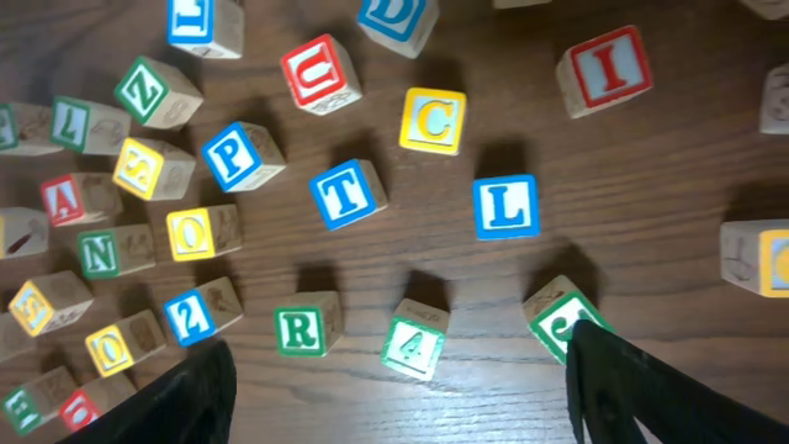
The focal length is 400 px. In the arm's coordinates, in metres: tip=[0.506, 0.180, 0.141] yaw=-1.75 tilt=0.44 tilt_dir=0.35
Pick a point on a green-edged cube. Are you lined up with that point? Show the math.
Green-edged cube: at (421, 321)
Going straight down, the gripper lands at: (448, 267)
Offset right in the picture ≈ -0.012 m
Offset up in the picture ≈ -0.027 m
Picture right, in the arm's axes = (cos(yaw), sin(yaw)) = (cos(-1.75), sin(-1.75)) = (-0.178, -0.984)
Picture up, in the arm's axes = (-sin(yaw), cos(yaw)) = (0.984, -0.178)
Move = offset right × picture right + offset up × picture up = -0.012 × (-0.178, -0.984) + (-0.027) × (0.984, -0.178) = (-0.024, 0.017) m
Target = tip + move = (0.506, 0.180) + (-0.024, 0.017) = (0.482, 0.197) m
Length of the move = √((-0.024)² + 0.017²) = 0.029 m
Lined up (within 0.02 m)? 0.029 ≥ 0.02, so no
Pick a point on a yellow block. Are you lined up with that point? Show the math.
Yellow block: at (434, 112)
Going straight down, the gripper lands at: (448, 267)
Offset right in the picture ≈ -0.005 m
Offset up in the picture ≈ 0.082 m
Picture right, in the arm's axes = (cos(yaw), sin(yaw)) = (cos(-1.75), sin(-1.75)) = (-0.178, -0.984)
Picture up, in the arm's axes = (-sin(yaw), cos(yaw)) = (0.984, -0.178)
Move = offset right × picture right + offset up × picture up = -0.005 × (-0.178, -0.984) + 0.082 × (0.984, -0.178) = (0.082, -0.010) m
Target = tip + move = (0.506, 0.180) + (0.082, -0.010) = (0.588, 0.170) m
Length of the move = √(0.082² + (-0.010)²) = 0.083 m
Lined up (within 0.02 m)? 0.083 ≥ 0.02, so no
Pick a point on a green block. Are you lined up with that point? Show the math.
Green block: at (96, 242)
Going straight down, the gripper lands at: (448, 267)
Offset right in the picture ≈ -0.221 m
Offset up in the picture ≈ 0.011 m
Picture right, in the arm's axes = (cos(yaw), sin(yaw)) = (cos(-1.75), sin(-1.75)) = (-0.178, -0.984)
Picture up, in the arm's axes = (-sin(yaw), cos(yaw)) = (0.984, -0.178)
Move = offset right × picture right + offset up × picture up = -0.221 × (-0.178, -0.984) + 0.011 × (0.984, -0.178) = (0.050, 0.216) m
Target = tip + move = (0.506, 0.180) + (0.050, 0.216) = (0.556, 0.396) m
Length of the move = √(0.050² + 0.216²) = 0.222 m
Lined up (within 0.02 m)? 0.222 ≥ 0.02, so no
